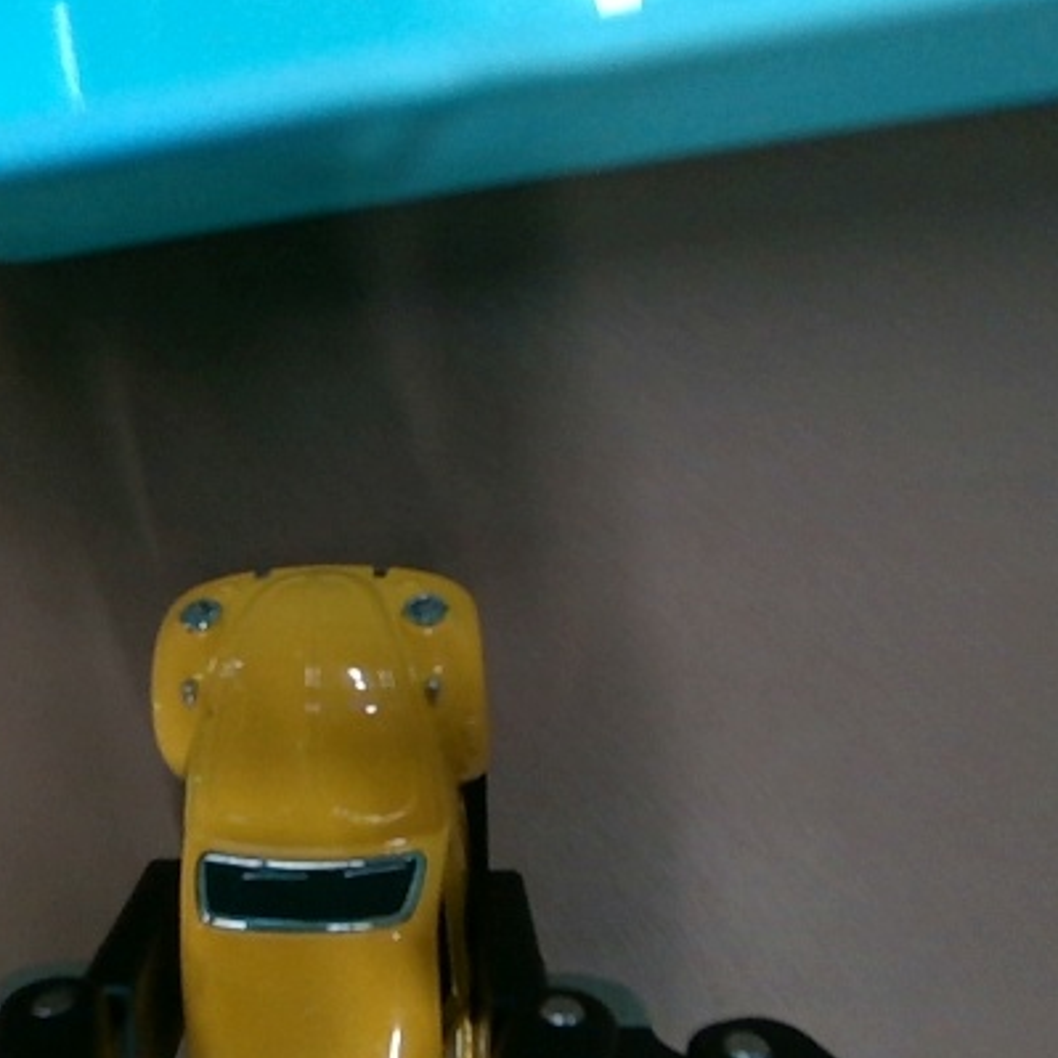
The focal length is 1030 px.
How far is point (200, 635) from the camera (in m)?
0.149
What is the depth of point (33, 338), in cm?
18.2
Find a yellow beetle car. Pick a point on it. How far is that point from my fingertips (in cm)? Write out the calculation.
Where the fingertips would meet: pixel (333, 962), depth ≈ 16.4 cm
Yellow beetle car: pixel (322, 727), depth ≈ 13.7 cm
Forward = object depth - fingertip depth = 13.7 - 16.4 = -2.7 cm
Right of the fingertips ≈ 0.0 cm
Down from the fingertips ≈ -4.2 cm
Straight-line distance = √(forward² + right² + down²) = √((-2.7)² + 0.0² + (-4.2)²) = 5.0 cm
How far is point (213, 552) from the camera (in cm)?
18.7
